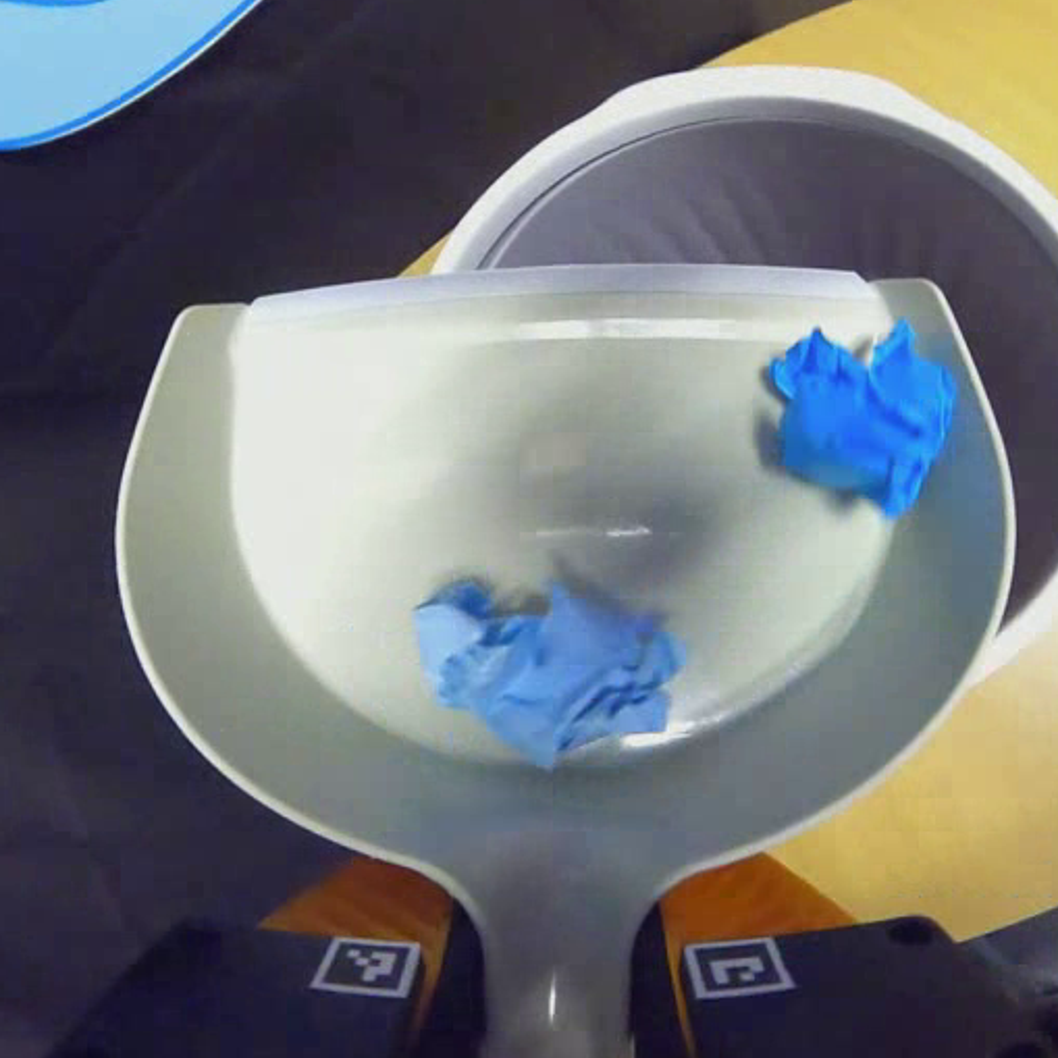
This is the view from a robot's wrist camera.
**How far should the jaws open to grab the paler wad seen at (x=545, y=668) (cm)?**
approx. 5.4 cm

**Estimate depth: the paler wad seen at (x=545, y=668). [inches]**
approx. 5.4 in

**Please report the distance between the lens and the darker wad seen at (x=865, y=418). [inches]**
approx. 5.1 in

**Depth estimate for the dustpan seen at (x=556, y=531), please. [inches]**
approx. 5.8 in

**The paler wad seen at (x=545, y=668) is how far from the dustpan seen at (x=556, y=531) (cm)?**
approx. 3.5 cm

